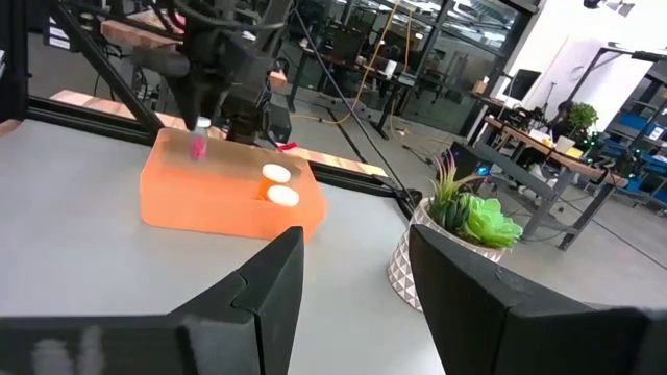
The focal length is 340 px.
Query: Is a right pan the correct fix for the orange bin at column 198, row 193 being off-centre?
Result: no
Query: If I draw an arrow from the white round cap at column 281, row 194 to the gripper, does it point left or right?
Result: right
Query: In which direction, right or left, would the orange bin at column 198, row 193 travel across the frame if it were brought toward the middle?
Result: right
